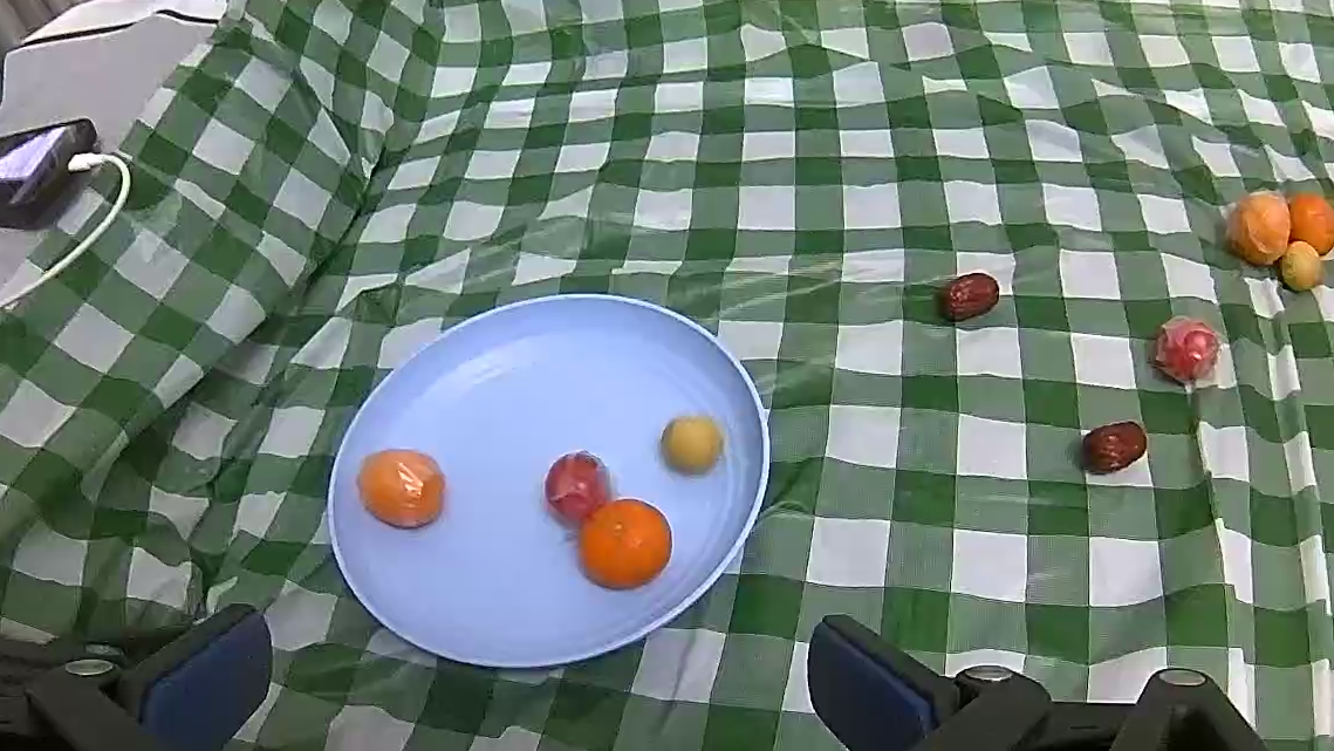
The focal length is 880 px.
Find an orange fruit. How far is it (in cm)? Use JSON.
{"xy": [629, 536], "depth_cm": 34.7}
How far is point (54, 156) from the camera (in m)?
0.412
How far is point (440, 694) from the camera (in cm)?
35.0
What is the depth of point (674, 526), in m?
0.367
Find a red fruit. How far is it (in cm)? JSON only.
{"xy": [577, 487], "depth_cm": 36.8}
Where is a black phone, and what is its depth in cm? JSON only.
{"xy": [5, 181], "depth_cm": 40.9}
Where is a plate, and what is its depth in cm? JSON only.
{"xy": [532, 382], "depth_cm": 43.7}
